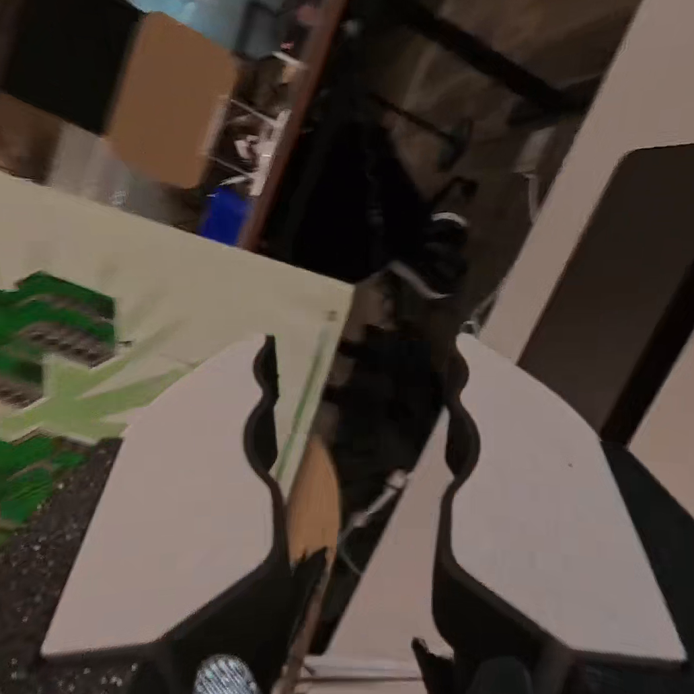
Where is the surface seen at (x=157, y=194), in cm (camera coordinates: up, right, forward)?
(91.7, -115.3, 339.6)

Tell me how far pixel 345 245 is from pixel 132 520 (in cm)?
163.5

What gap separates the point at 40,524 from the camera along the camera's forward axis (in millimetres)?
76

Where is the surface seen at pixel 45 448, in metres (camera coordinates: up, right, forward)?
(-0.033, -0.096, 0.173)

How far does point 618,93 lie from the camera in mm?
376

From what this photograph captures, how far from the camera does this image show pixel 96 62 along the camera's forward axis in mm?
1238

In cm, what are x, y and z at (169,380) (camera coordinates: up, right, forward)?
(-1.2, -5.9, 18.1)

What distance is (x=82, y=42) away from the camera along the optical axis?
120.5 cm

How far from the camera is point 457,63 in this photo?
3034mm

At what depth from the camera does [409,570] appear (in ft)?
1.325

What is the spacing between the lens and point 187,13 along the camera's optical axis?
3273mm

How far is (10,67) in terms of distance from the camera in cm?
114.8

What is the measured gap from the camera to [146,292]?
18.7 centimetres
